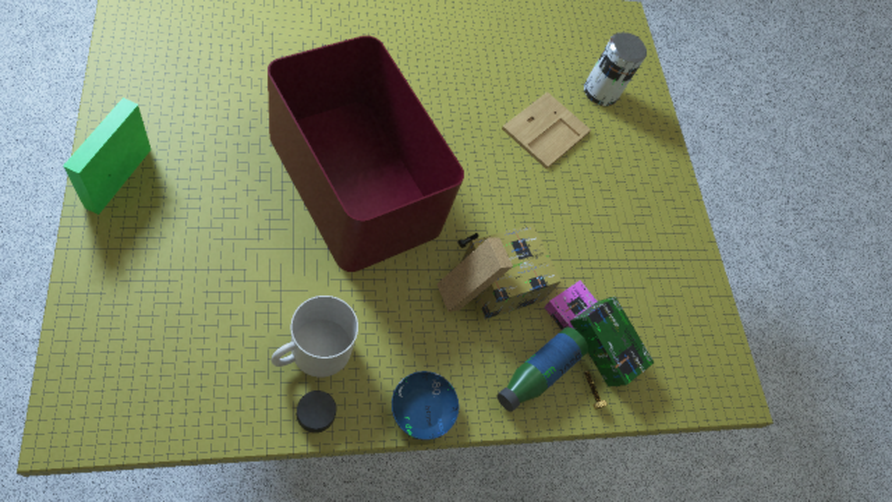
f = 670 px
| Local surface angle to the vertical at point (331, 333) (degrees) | 90 |
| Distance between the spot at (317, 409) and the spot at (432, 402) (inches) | 6.1 |
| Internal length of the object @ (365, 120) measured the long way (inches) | 10.6 |
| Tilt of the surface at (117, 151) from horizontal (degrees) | 90 |
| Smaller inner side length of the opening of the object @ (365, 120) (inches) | 6.7 |
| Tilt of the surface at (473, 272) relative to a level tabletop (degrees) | 67 |
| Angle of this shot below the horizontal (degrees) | 60 |
